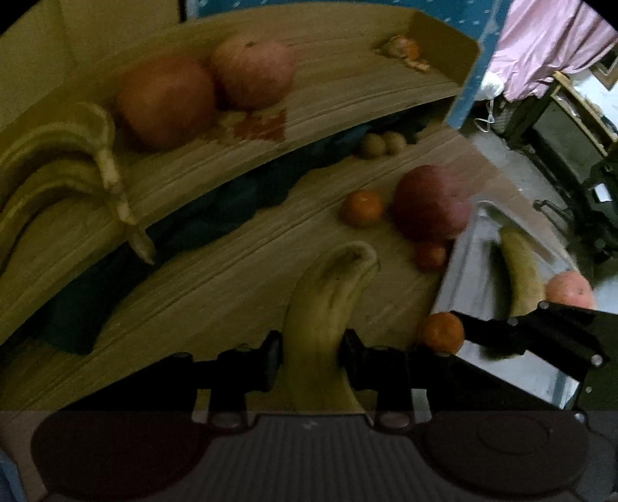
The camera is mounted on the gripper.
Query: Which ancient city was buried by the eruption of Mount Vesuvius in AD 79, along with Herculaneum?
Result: Pompeii
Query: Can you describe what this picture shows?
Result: A black gripper is around a banana over a wooden surface, with other fruit nearby, a wooden shelf holding more fruit, and a grey tray at the right.
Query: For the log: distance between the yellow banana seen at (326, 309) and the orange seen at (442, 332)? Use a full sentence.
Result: The actual distance between the yellow banana seen at (326, 309) and the orange seen at (442, 332) is close to 7.1cm.
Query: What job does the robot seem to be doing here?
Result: Picking up and sorting fruit
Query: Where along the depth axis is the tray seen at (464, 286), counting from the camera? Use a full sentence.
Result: The tray seen at (464, 286) lies at roughly 23.2cm from the camera.
